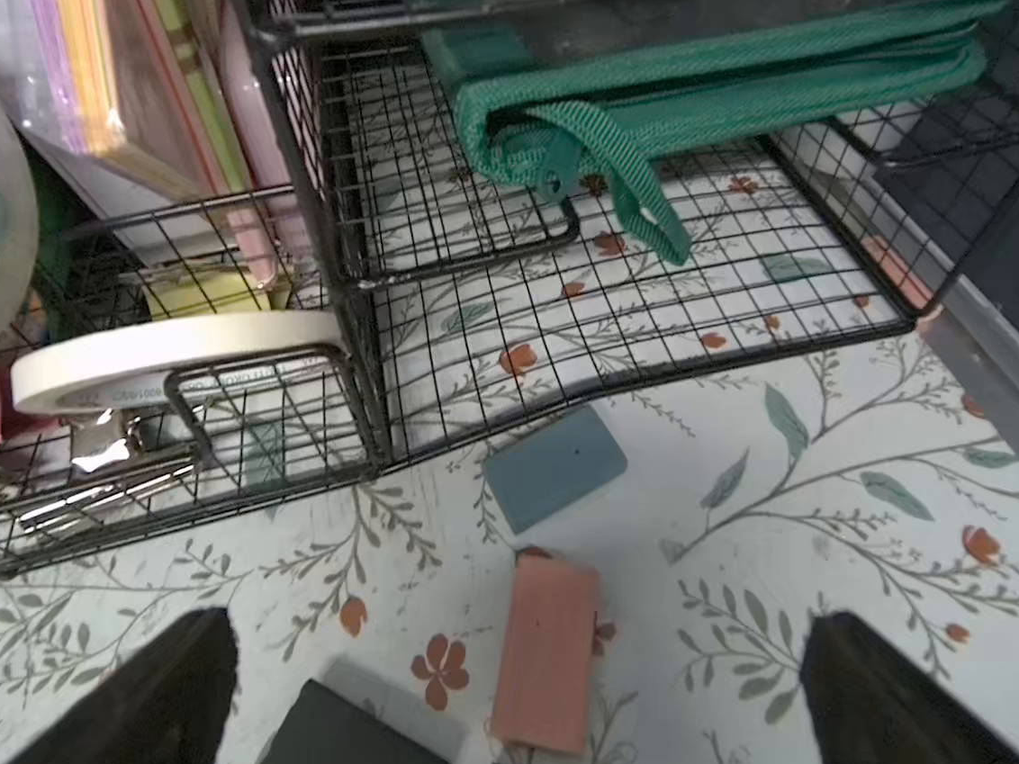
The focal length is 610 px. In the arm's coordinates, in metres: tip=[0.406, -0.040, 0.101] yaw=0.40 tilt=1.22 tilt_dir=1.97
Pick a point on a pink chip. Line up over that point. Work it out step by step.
Pink chip: at (547, 667)
Going straight down, the gripper lands at: (530, 746)
Error right in the picture ≈ 0.005 m
Error up in the picture ≈ 0.016 m
Picture right, in the arm's axes = (cos(yaw), sin(yaw)) = (cos(0.40), sin(0.40)) = (0.921, 0.389)
Picture up, in the arm's axes = (-sin(yaw), cos(yaw)) = (-0.389, 0.921)
Move = error right · picture right + error up · picture up = 0.005 · (0.921, 0.389) + 0.016 · (-0.389, 0.921) = (-0.002, 0.017) m
New position = tip + move = (0.406, -0.040) + (-0.002, 0.017) = (0.404, -0.023) m
Distance to move = √((-0.002)² + 0.017²) = 0.017 m
Lined up already (within 0.02 m)? 0.017 < 0.02, so yes
